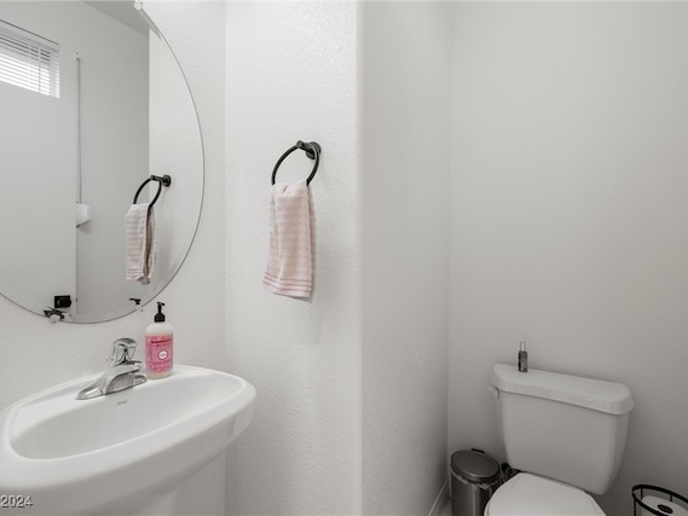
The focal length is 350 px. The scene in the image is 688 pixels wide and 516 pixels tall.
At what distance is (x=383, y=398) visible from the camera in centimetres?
103

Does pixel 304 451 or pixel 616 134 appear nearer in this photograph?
pixel 304 451

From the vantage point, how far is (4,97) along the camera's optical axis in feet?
2.40

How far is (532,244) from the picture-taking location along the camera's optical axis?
144cm

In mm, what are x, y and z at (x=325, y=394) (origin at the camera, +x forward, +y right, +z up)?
(988, -50, -387)

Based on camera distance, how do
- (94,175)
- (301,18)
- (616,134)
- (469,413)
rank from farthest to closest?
(469,413) > (616,134) > (301,18) > (94,175)

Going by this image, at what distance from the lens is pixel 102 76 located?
0.89m

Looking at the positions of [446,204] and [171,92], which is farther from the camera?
[446,204]

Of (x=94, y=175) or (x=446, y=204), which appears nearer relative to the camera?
(x=94, y=175)

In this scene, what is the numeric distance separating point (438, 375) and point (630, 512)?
0.85m

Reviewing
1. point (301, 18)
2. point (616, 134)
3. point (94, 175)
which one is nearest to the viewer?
point (94, 175)

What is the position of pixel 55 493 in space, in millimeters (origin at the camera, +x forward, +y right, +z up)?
(505, -410, -335)

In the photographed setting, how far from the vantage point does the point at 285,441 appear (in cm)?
106

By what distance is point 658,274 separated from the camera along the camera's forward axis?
1245mm

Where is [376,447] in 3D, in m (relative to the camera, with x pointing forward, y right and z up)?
(0.99, 0.09, -0.54)

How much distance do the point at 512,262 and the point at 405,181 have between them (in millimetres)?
660

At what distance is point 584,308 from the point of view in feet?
4.44

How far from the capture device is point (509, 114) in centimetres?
148

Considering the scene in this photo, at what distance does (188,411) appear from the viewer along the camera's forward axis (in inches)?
35.6

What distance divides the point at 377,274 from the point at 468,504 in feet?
3.31

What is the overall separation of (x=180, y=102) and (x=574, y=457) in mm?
1714

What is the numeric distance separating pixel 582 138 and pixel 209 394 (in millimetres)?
1591

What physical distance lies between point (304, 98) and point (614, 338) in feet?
4.63
